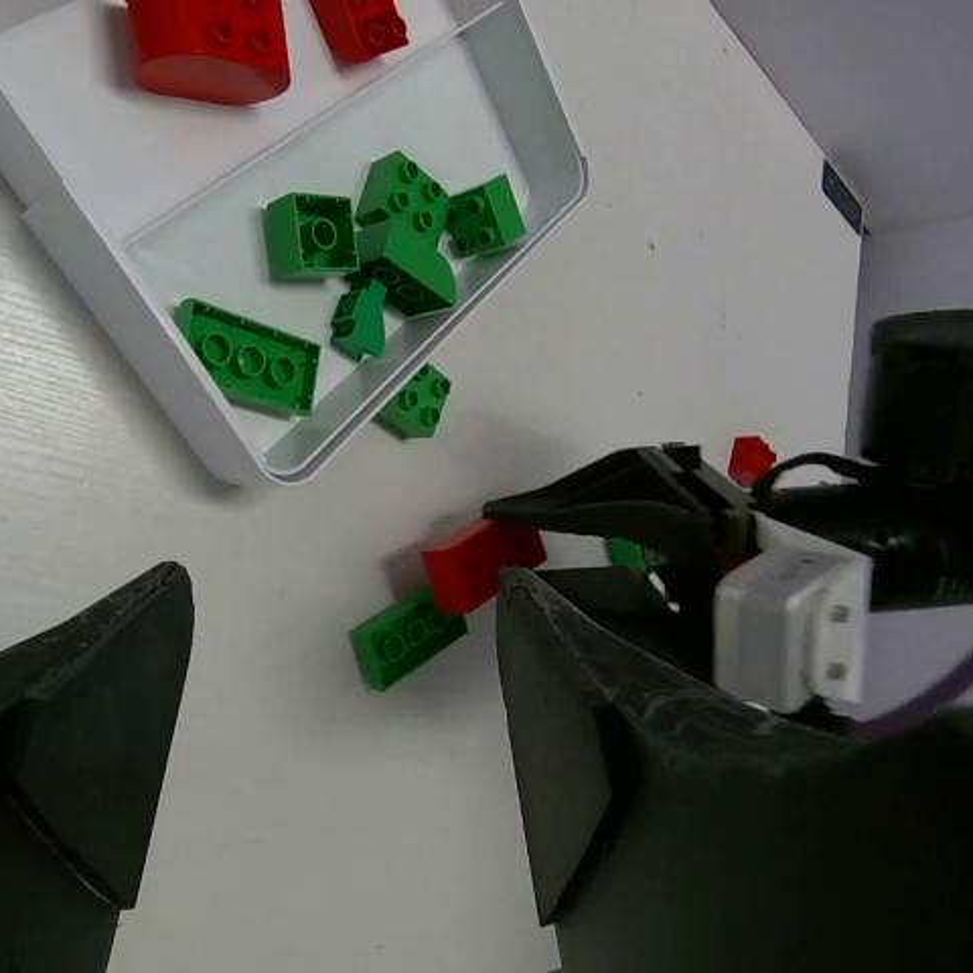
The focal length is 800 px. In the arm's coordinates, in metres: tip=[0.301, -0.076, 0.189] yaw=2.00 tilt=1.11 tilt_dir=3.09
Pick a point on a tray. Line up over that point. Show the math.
Tray: at (144, 191)
Spot straight below the gripper: (17, 554)
Offset right in the image: about 0.041 m
Offset up in the image: about 0.140 m
Image right, in the arm's axes = (cos(yaw), sin(yaw)) = (cos(2.00), sin(2.00)) = (-0.416, 0.909)
Image up, in the arm's axes = (-sin(yaw), cos(yaw)) = (-0.909, -0.416)
Move = offset right * image right + offset up * image up = 0.041 * (-0.416, 0.909) + 0.140 * (-0.909, -0.416) = (-0.144, -0.021) m
Goal = tip + move = (0.301, -0.076) + (-0.144, -0.021) = (0.157, -0.097) m
Length of the move = sqrt((-0.144)^2 + (-0.021)^2) = 0.146 m
Already lined up (within 0.02 m)? 0.146 >= 0.02, so no
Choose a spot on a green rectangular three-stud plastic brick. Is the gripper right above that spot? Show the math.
Green rectangular three-stud plastic brick: at (410, 633)
Spot straight below the gripper: (17, 554)
Offset right in the image: about 0.181 m
Offset up in the image: about -0.042 m
Image right, in the arm's axes = (cos(yaw), sin(yaw)) = (cos(2.00), sin(2.00)) = (-0.416, 0.909)
Image up, in the arm's axes = (-sin(yaw), cos(yaw)) = (-0.909, -0.416)
Move = offset right * image right + offset up * image up = 0.181 * (-0.416, 0.909) + (-0.042) * (-0.909, -0.416) = (-0.037, 0.182) m
Goal = tip + move = (0.301, -0.076) + (-0.037, 0.182) = (0.264, 0.106) m
Length of the move = sqrt((-0.037)^2 + 0.182^2) = 0.186 m
Lined up (within 0.02 m)? 0.186 >= 0.02, so no
